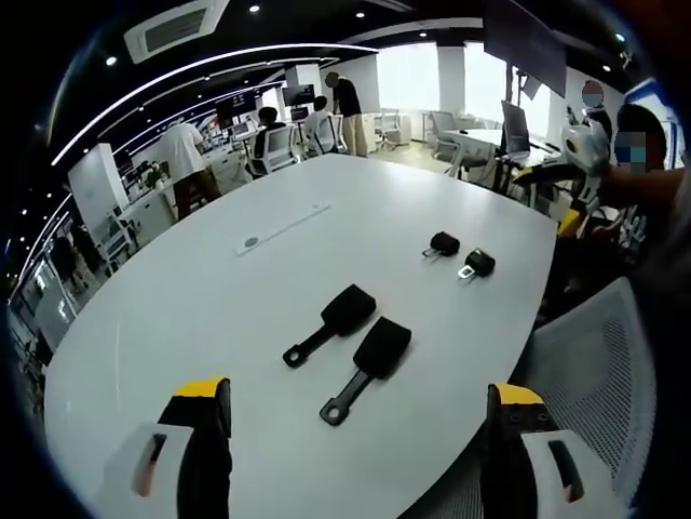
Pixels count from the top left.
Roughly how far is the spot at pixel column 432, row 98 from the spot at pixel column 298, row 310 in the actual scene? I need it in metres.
4.54

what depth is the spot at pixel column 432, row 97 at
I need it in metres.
3.11

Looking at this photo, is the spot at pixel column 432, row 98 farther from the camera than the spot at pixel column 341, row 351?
yep

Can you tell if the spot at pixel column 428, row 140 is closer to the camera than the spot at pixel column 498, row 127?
nope

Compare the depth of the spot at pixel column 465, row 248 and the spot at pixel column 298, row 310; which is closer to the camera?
spot at pixel column 298, row 310

